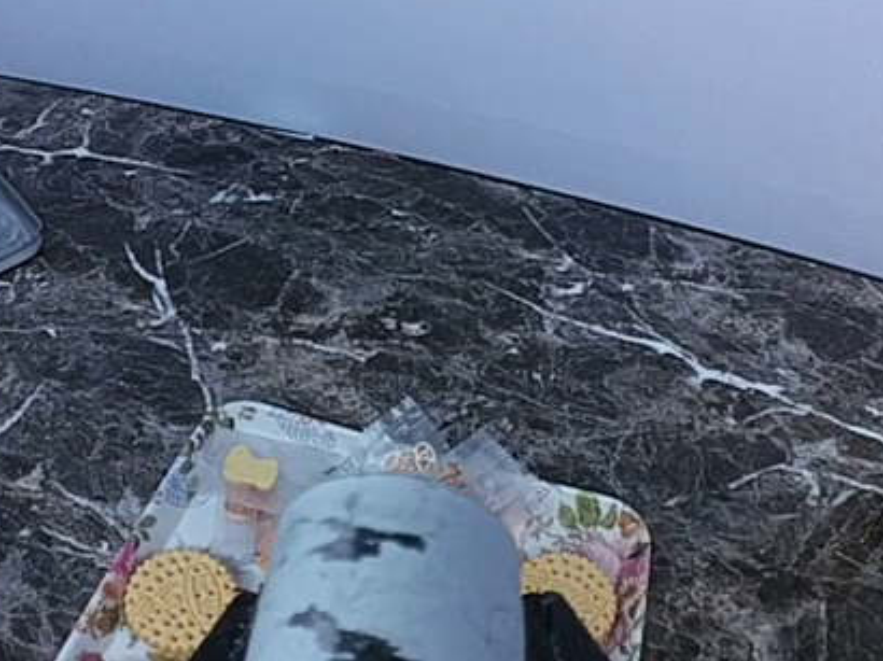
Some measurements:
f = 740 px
Lateral offset direction of the orange cookie at (179,595) relative to the TCP: left or right? left
I need the approach-axis distance from the fingertips to the orange cookie at (179,595). roughly 115 millimetres
